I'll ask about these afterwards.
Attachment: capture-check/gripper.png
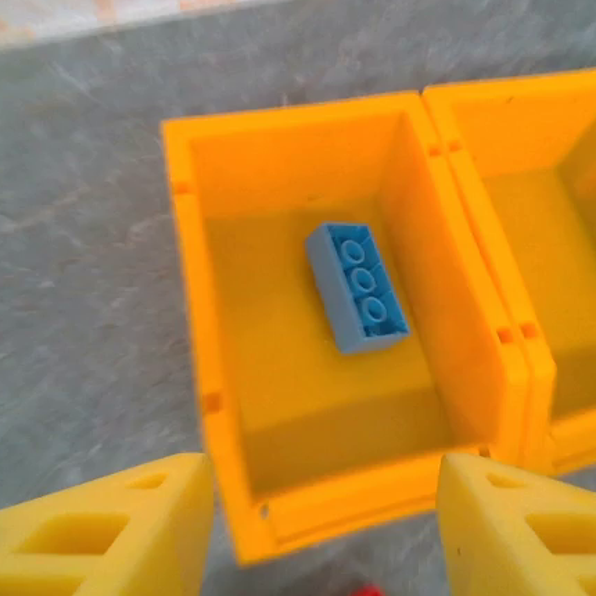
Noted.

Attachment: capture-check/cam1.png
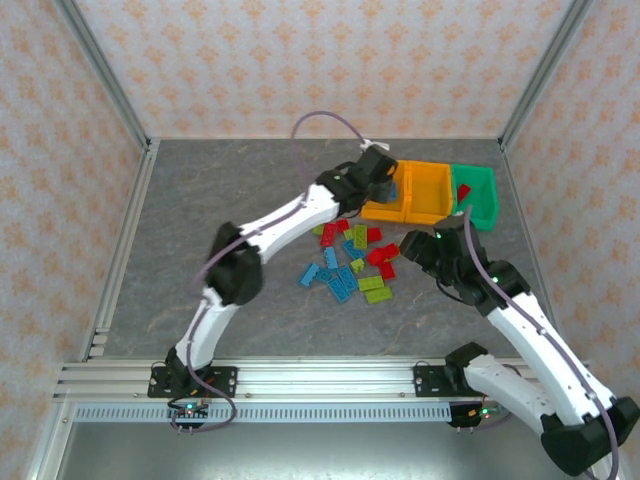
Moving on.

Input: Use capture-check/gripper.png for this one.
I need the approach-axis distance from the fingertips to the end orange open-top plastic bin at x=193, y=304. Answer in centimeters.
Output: 10.9 cm
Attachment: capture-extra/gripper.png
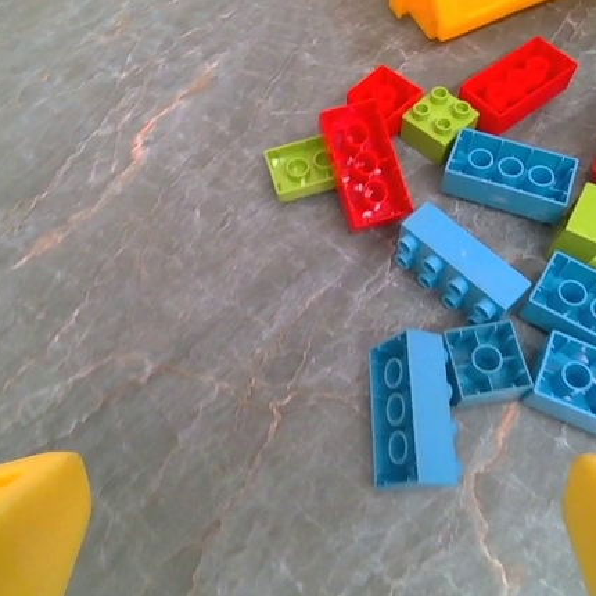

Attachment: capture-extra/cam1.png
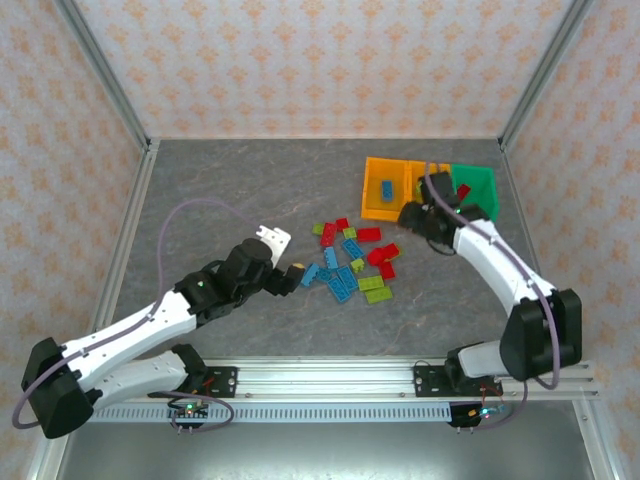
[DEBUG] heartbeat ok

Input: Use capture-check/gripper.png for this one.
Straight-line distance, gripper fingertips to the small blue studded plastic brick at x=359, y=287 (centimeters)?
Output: 16.3 cm
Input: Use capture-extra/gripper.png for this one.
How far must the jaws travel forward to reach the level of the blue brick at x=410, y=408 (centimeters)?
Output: 11.3 cm
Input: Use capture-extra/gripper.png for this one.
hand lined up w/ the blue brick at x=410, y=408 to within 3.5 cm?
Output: no
